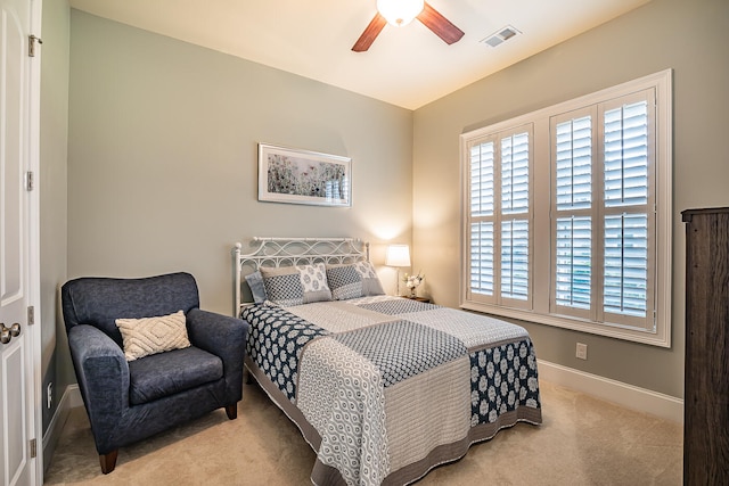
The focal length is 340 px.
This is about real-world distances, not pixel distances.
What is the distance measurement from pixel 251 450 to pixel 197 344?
0.87m

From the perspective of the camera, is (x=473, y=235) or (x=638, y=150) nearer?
(x=638, y=150)

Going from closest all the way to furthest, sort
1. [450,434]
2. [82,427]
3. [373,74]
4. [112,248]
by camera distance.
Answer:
[450,434] < [82,427] < [112,248] < [373,74]

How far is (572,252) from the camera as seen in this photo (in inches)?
114

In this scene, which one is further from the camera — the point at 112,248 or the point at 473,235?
the point at 473,235

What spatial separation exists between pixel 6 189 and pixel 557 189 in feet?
11.6

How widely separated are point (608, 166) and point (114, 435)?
375 centimetres

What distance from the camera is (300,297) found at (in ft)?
10.1

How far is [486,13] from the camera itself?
258cm

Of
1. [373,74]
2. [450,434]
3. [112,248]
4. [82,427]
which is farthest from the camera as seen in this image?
[373,74]

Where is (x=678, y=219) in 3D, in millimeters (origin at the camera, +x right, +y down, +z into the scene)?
(2167, -165, 2354)

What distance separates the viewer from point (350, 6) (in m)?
2.51

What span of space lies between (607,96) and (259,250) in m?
3.29

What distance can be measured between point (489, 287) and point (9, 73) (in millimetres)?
3706

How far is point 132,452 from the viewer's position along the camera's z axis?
2.02 meters

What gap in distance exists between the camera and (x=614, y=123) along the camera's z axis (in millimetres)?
2652

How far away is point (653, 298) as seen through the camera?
8.06 feet

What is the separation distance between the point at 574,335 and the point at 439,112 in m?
2.86

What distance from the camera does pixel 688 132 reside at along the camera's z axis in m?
2.34

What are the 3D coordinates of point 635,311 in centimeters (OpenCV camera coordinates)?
(203, 51, 256)

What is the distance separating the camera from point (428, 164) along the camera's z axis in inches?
171

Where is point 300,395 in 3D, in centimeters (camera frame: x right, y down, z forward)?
(-37, 87, 195)
